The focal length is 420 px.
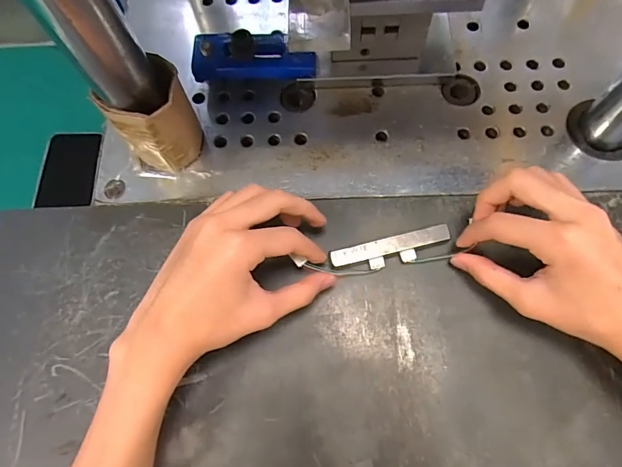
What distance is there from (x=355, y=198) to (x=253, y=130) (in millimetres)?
118

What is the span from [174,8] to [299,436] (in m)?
0.444

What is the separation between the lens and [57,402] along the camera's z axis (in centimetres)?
32.8

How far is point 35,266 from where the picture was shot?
0.361 m

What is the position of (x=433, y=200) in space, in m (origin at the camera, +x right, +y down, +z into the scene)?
(0.105, -0.028, 0.363)

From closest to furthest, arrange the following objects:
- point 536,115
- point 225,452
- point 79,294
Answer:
1. point 225,452
2. point 79,294
3. point 536,115

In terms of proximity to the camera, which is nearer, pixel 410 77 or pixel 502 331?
pixel 502 331

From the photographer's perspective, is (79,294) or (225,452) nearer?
(225,452)

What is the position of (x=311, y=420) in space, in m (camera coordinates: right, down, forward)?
(0.000, 0.139, 0.313)

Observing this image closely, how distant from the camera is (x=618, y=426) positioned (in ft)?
0.998

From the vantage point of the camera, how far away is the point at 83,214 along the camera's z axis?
14.61 inches

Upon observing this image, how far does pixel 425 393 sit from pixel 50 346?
297 millimetres

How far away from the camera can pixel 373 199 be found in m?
0.364

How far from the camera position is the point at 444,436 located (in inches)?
12.12

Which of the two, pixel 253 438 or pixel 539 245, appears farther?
pixel 253 438

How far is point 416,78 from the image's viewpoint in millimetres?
404

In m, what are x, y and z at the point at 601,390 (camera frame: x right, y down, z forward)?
(0.214, 0.116, 0.311)

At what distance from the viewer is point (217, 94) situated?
40.9 centimetres

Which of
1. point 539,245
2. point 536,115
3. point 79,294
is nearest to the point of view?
point 539,245

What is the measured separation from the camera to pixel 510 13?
429 millimetres

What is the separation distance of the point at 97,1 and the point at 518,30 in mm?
382

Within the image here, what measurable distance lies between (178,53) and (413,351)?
0.399 m

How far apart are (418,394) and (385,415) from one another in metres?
0.030
